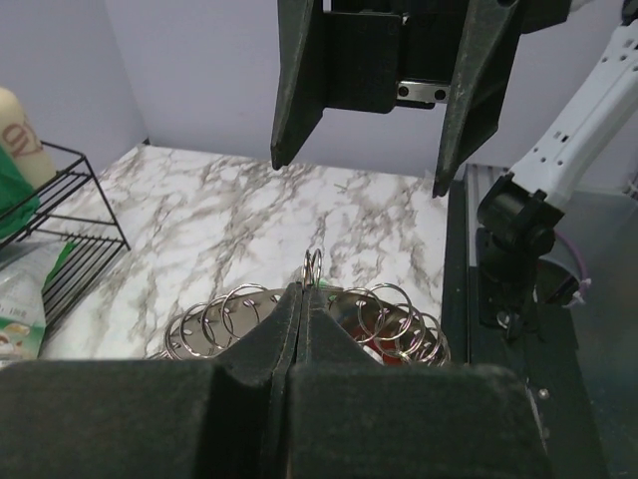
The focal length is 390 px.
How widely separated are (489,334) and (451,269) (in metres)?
0.120

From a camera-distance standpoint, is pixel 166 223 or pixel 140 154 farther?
pixel 140 154

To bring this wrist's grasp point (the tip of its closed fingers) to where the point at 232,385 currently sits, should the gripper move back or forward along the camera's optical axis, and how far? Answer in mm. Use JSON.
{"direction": "back", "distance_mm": 109}

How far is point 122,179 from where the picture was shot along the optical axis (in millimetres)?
796

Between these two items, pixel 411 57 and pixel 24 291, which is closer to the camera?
pixel 411 57

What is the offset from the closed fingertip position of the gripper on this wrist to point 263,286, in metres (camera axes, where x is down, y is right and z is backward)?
(0.042, -0.077, -0.411)

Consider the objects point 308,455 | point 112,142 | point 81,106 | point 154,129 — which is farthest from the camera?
point 154,129

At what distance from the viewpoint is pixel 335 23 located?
0.633ft

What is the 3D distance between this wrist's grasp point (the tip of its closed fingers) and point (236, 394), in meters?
0.107

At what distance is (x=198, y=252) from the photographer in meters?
0.618

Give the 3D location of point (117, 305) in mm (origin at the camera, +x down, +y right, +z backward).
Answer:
(85, -284, -538)

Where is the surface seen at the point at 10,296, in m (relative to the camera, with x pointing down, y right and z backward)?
(0.059, -0.352, -0.436)

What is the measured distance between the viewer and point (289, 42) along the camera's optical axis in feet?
0.542

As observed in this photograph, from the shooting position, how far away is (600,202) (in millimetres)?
690

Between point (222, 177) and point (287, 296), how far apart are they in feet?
2.318

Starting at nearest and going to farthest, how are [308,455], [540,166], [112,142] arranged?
[308,455] < [540,166] < [112,142]

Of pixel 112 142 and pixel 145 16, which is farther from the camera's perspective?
pixel 112 142

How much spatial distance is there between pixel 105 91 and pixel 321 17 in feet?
2.618

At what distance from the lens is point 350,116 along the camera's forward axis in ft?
2.574

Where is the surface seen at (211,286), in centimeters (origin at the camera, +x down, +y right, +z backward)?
(6.1, -15.8, -56.2)

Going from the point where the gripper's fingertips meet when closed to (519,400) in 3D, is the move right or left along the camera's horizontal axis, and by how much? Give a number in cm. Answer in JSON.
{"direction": "right", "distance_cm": 2.2}

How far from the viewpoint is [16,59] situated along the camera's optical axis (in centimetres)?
62.3

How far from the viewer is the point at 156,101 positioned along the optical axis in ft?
2.907

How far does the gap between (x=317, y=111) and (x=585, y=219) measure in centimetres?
64.1

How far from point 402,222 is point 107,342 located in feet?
1.556

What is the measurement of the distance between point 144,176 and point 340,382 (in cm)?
86.6

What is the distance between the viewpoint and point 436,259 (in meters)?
0.593
